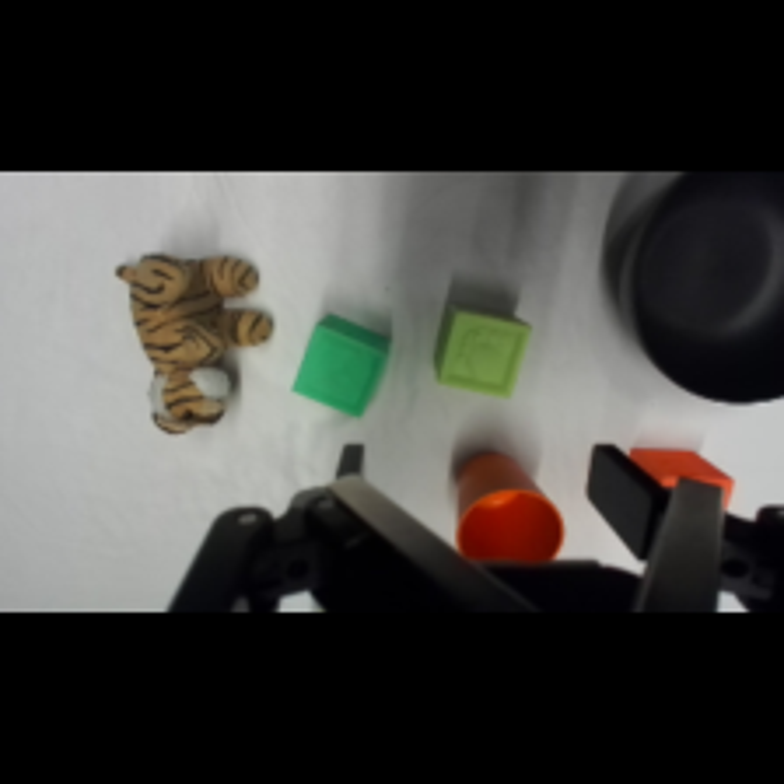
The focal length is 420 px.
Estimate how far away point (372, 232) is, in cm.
32.4
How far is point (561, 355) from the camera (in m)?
0.348
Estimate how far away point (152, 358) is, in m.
0.301
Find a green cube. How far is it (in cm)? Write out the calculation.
Pixel: (341, 365)
Endpoints: (305, 350), (380, 380)
Apparent span = √((380 - 305)² + (380 - 350)²) = 81 px
Actual span ≈ 5.7 cm
Depth = focal length · actual span / apparent span = 420 · 5.7 / 81 = 29.6 cm
